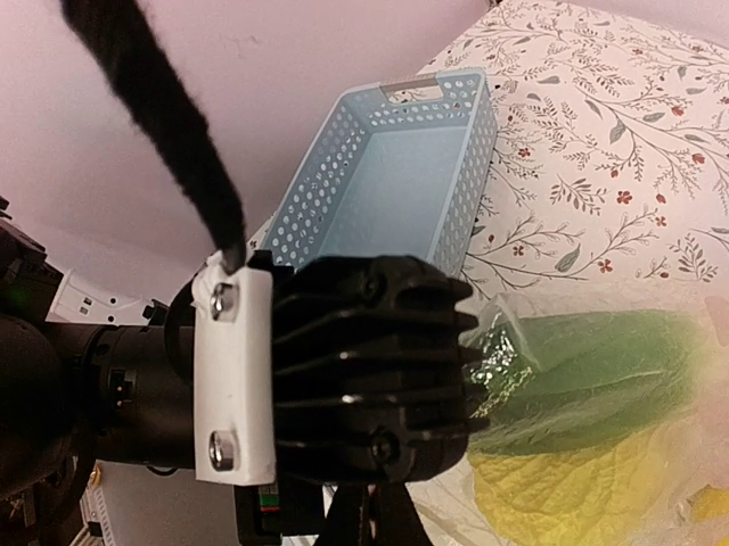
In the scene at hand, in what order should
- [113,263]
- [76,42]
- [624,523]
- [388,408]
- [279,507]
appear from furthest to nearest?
1. [113,263]
2. [76,42]
3. [624,523]
4. [279,507]
5. [388,408]

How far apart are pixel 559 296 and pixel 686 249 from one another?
133mm

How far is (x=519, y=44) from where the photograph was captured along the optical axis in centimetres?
49.0

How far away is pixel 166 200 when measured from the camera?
531mm

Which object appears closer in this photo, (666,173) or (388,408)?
(388,408)

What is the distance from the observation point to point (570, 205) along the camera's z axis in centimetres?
35.0

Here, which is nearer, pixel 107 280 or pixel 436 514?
pixel 436 514

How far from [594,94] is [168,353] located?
19.80 inches

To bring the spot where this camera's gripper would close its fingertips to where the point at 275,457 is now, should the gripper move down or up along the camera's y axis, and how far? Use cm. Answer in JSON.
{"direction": "up", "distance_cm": 2.3}

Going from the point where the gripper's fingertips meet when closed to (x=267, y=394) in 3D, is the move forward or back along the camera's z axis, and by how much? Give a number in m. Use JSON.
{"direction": "back", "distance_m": 0.036}

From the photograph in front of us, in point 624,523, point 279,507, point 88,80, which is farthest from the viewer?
point 88,80

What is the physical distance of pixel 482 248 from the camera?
0.38 meters

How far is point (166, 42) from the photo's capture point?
15.91 inches

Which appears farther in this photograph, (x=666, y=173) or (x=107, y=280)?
(x=107, y=280)

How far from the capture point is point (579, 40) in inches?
17.22

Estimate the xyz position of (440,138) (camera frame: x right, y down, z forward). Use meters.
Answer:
(0.096, -0.172, 0.477)

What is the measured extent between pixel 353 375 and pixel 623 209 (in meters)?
0.37

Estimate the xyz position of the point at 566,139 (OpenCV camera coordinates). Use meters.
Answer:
(0.227, -0.149, 0.383)

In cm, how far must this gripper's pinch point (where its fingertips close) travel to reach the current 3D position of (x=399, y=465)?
5.6

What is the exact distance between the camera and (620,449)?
0.17m

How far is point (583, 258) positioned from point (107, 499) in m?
0.80

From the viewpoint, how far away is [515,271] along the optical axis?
35.2cm

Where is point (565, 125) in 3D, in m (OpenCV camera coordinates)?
(0.233, -0.170, 0.391)

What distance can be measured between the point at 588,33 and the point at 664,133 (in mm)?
231

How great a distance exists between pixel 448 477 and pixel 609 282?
0.22 metres

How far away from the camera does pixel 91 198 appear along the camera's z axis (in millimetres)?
457

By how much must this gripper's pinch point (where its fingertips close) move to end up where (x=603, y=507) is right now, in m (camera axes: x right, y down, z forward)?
(0.129, 0.079, 0.065)
